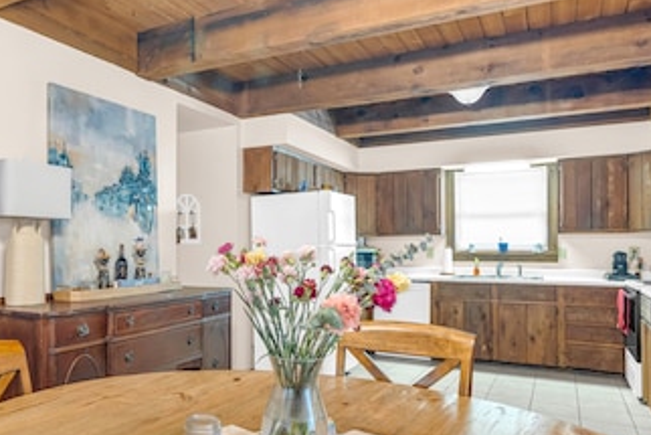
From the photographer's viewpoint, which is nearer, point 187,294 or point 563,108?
point 187,294

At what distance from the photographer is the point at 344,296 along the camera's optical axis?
3.49 ft

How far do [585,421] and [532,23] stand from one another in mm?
2644

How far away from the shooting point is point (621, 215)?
5.87 meters

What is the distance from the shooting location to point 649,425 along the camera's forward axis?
4054 mm

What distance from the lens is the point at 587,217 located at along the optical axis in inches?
235

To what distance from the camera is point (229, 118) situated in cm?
476

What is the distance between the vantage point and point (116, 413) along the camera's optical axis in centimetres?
133

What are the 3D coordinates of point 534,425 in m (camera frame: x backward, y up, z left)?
(-1.44, -0.50, -0.48)

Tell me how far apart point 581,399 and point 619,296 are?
94cm

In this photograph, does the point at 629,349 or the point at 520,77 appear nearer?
the point at 520,77

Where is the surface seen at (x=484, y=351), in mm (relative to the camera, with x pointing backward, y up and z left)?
(-5734, -1297, -1453)

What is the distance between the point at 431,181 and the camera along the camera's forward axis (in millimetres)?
6476

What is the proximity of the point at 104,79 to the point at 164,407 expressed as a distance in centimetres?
255

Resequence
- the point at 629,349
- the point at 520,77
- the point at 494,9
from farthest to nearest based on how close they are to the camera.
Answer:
the point at 629,349
the point at 520,77
the point at 494,9

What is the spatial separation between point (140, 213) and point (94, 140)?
1.95ft

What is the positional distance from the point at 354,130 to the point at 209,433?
5077 mm

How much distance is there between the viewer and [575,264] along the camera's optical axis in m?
6.22

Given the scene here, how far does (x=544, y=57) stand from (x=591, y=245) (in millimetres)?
2796

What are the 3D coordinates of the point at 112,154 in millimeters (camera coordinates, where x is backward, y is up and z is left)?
(-3345, 395, 1355)

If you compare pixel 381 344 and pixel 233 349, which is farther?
pixel 233 349

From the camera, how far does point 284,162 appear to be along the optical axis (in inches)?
198

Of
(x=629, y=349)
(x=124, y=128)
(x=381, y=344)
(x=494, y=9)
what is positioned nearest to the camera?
(x=381, y=344)
